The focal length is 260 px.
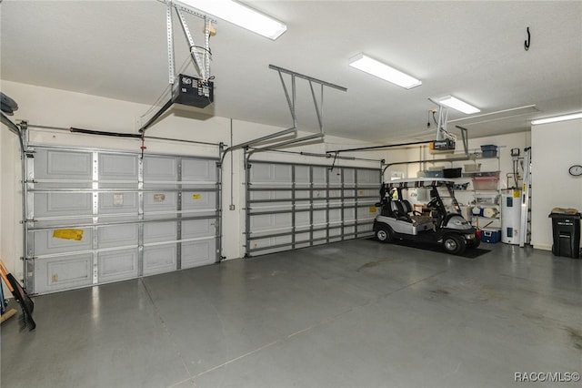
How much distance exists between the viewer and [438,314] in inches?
124

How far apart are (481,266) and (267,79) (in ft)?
17.2

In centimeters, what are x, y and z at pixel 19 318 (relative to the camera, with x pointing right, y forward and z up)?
(-333, 316, -152)

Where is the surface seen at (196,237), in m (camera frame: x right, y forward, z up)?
(-1.93, 5.27, -0.88)

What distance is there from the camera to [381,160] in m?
9.06

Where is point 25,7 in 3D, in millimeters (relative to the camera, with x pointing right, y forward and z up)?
(-2241, 2178, 1572)

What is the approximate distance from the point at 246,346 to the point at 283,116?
14.4ft

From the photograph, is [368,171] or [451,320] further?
[368,171]

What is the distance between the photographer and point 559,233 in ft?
18.4

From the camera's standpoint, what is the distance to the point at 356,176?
8.27m

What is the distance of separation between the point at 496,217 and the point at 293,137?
6.46 meters

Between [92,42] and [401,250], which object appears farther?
[401,250]

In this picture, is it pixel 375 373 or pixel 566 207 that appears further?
pixel 566 207

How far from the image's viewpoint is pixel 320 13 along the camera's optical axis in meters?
2.28

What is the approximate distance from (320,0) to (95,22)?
2.07 metres

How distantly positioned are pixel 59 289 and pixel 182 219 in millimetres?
2060

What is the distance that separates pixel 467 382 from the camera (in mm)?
2059

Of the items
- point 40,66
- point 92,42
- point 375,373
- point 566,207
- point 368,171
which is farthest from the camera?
point 368,171

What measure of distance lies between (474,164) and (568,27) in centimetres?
632

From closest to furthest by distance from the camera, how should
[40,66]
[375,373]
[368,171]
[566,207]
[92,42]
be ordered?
1. [375,373]
2. [92,42]
3. [40,66]
4. [566,207]
5. [368,171]

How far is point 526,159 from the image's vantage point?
6875mm

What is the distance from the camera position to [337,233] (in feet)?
25.5

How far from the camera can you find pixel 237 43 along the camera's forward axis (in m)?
2.75
